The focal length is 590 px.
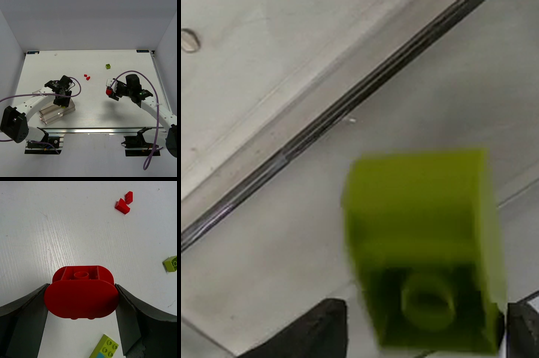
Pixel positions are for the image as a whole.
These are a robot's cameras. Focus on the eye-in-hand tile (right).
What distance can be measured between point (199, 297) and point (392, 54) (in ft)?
0.480

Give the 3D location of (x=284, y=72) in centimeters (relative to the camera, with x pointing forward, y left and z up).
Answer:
(21.1, 2.5, 3.6)

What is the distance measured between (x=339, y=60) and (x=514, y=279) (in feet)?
0.369

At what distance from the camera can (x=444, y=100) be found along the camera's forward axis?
205 millimetres

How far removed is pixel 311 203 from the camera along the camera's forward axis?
237 millimetres

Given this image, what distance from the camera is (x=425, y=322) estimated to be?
144 mm

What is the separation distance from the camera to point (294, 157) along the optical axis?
0.228 metres

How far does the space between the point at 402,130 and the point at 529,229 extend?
0.063 metres

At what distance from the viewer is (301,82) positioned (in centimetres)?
21.1

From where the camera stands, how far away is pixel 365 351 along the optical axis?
0.899 ft

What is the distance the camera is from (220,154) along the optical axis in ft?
0.763

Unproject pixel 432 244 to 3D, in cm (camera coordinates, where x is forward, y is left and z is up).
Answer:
(13.9, -1.7, -1.5)

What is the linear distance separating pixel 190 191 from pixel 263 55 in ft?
0.220

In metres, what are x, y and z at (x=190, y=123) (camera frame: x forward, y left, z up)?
(0.229, 0.061, 0.020)

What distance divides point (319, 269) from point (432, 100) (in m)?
0.091

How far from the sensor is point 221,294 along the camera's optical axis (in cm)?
27.1

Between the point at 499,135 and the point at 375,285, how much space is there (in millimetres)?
86

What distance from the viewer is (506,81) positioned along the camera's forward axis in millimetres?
197
